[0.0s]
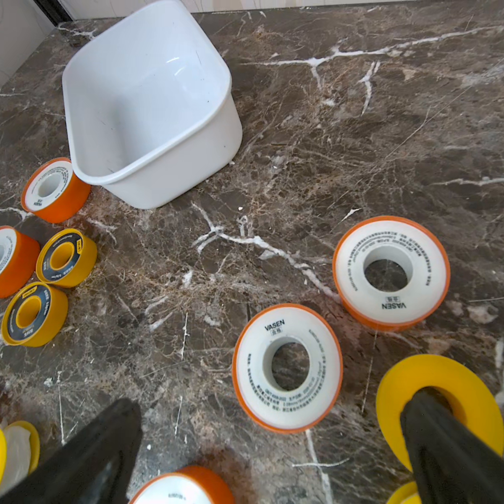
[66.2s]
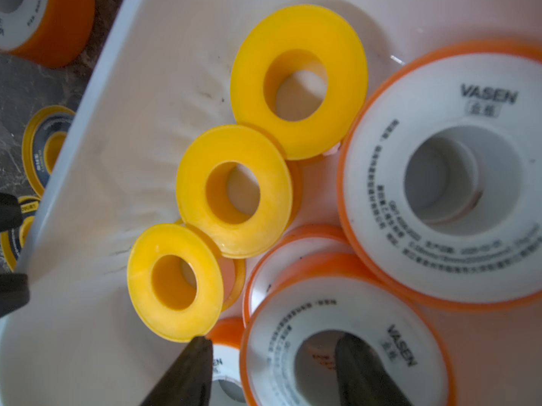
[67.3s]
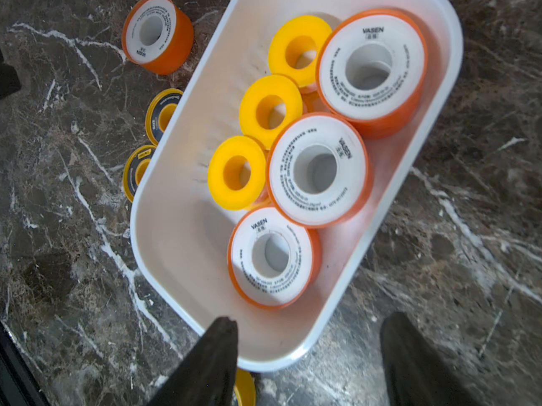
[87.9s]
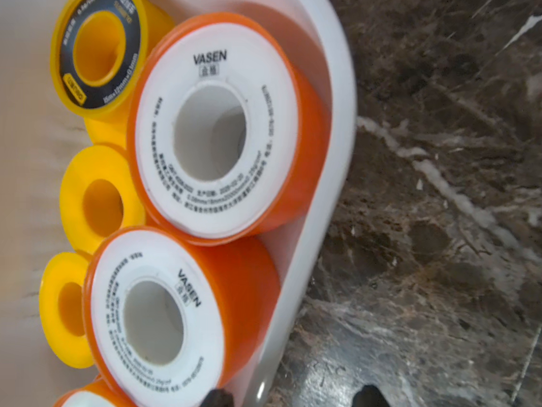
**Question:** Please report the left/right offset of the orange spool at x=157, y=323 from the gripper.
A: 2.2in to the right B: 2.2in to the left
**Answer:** B: 2.2in to the left

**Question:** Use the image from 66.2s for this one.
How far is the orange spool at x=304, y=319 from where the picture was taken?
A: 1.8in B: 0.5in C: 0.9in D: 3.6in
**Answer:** D: 3.6in

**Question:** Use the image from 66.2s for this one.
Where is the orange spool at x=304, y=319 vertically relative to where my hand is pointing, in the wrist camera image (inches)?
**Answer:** 0.5in up.

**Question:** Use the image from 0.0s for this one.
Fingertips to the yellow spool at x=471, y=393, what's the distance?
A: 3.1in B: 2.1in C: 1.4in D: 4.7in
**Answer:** D: 4.7in

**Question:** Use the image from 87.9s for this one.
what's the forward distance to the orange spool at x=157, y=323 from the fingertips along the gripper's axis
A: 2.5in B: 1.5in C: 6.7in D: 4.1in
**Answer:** B: 1.5in

